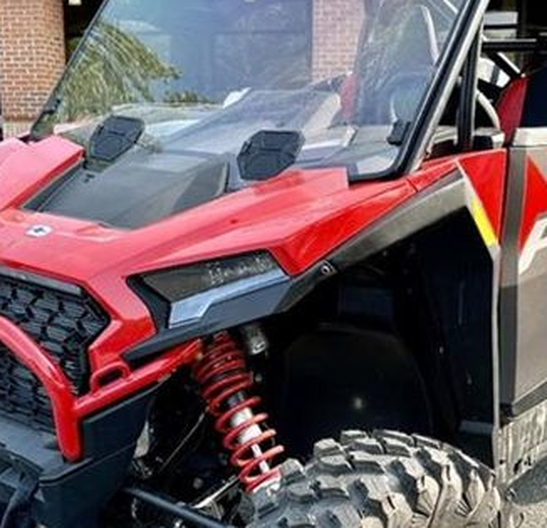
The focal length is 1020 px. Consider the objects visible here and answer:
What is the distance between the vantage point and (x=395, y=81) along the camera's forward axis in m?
2.52

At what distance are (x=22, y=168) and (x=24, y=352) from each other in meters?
0.65

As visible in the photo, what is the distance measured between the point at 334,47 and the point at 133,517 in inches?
51.9

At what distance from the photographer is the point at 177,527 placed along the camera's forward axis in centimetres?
251

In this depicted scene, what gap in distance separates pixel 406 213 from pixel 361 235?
129mm

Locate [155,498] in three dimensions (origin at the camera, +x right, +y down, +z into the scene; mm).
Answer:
(-289, 573, 2467)

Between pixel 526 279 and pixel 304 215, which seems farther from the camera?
pixel 526 279

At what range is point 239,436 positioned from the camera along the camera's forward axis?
247cm

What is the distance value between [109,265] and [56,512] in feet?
1.92

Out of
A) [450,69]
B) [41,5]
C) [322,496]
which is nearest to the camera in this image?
[322,496]

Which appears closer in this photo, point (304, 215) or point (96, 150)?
point (304, 215)

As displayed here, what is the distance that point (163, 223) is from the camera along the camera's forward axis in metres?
2.30

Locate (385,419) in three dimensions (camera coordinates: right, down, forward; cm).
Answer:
(32, 45, 292)

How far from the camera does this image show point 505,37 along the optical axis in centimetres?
466

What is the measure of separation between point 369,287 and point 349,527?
0.82 m

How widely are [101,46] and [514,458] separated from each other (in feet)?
5.70

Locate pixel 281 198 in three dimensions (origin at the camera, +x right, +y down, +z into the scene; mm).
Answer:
(17, -145, 2304)

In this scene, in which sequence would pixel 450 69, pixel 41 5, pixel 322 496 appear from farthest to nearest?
1. pixel 41 5
2. pixel 450 69
3. pixel 322 496

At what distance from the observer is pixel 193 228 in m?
2.25

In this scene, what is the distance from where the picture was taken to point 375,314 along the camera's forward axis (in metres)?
2.67

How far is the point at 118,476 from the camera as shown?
2.32 metres

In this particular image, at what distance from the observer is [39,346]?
2348 millimetres
